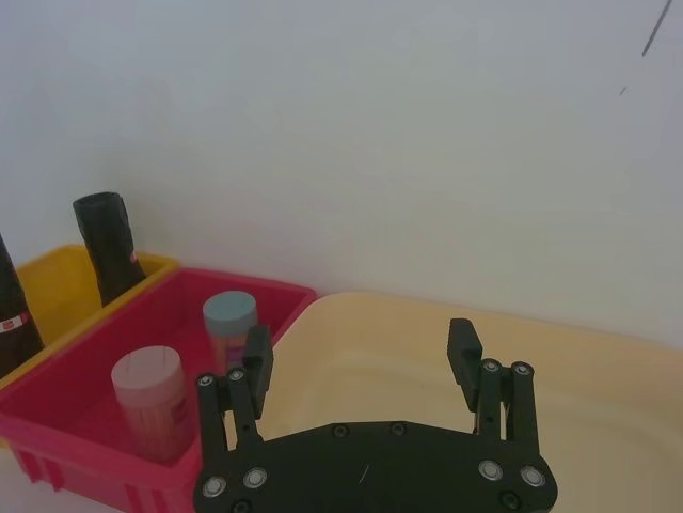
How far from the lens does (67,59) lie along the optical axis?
0.459 meters

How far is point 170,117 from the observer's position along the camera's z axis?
44.3 cm

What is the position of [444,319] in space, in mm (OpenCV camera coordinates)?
(98, 61, 410)

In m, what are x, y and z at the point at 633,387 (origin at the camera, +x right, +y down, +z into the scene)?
(0.258, 0.117, 0.370)

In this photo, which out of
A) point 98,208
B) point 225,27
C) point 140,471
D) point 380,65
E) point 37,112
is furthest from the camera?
point 37,112

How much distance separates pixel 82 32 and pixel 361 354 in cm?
44.7

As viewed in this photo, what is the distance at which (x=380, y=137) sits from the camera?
37.3 centimetres

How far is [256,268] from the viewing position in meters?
0.481

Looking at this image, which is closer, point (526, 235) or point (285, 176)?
point (526, 235)

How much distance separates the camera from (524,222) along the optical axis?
360 mm

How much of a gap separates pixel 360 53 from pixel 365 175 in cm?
10.4

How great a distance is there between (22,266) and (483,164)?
527 millimetres

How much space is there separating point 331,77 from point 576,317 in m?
0.307

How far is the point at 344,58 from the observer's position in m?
0.353

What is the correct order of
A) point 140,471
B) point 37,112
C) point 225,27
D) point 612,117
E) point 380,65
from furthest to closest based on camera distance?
point 37,112 > point 225,27 > point 380,65 > point 612,117 > point 140,471

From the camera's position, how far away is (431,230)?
15.55 inches

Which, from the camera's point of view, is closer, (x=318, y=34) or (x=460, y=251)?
(x=318, y=34)

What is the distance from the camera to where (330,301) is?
42.4 centimetres

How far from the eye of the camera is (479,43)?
0.310 m

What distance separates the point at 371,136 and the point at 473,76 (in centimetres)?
9.7

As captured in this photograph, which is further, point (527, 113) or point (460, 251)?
point (460, 251)

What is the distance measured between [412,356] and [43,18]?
0.528 m

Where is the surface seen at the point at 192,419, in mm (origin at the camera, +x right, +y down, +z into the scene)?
(-135, 145, 371)
